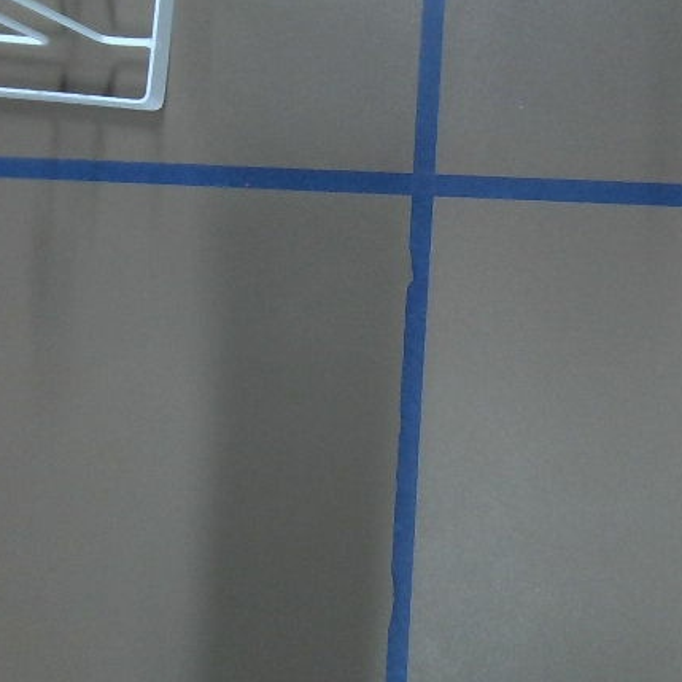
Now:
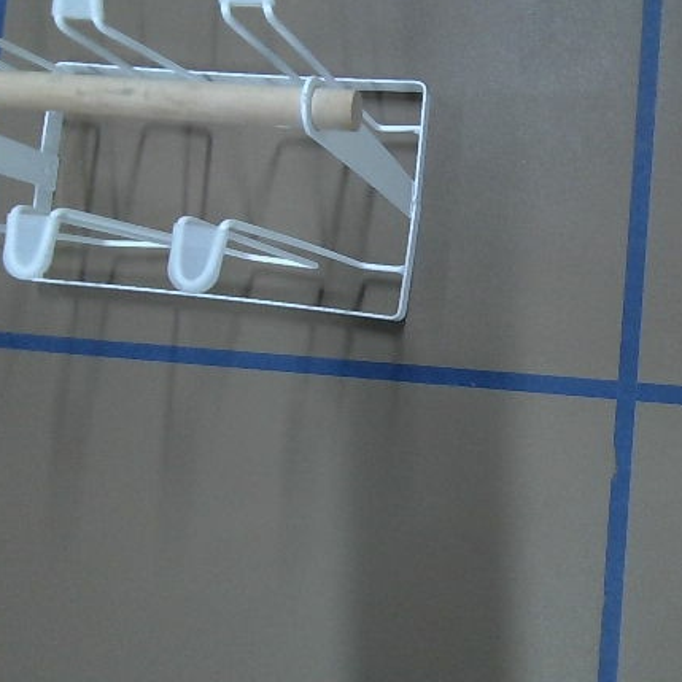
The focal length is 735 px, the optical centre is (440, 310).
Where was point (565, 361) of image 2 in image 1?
[352, 152]
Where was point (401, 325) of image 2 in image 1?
[159, 116]
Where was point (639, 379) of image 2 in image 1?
[437, 171]
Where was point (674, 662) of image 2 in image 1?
[477, 486]
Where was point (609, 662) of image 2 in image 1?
[407, 490]
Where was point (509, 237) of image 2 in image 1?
[284, 4]
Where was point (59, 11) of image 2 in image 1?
out of view
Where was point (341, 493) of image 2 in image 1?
[101, 318]
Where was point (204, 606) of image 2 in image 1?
out of view
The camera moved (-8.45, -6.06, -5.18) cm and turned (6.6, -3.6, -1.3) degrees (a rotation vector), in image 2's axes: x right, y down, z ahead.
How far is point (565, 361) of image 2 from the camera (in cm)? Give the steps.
In image 1: (352, 152)
Lens distortion: small
Corrected for the turn = (352, 152) rotated by (-6.6, 3.6, 1.3) degrees = (402, 238)
Disparity in x = 402 - 565 = -163 px
Pixels from centre = 402 - 440 = -38 px
Depth = (focal length * move right - pixels from centre * move ahead) / disparity = (735 * (-8.45) - (-38) * (-5.18)) / (-163) = (-6210.75 - 196.84) / (-163) = -6407.59 / (-163) = 39.3 cm
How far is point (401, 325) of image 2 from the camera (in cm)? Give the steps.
In image 1: (159, 116)
Lens distortion: small
Corrected for the turn = (159, 116) rotated by (-6.6, 3.6, 1.3) degrees = (220, 202)
Disparity in x = 220 - 401 = -181 px
Pixels from centre = 220 - 440 = -220 px
Depth = (focal length * move right - pixels from centre * move ahead) / disparity = (735 * (-8.45) - (-220) * (-5.18)) / (-181) = (-6210.75 - 1139.6) / (-181) = -7350.35 / (-181) = 40.6 cm
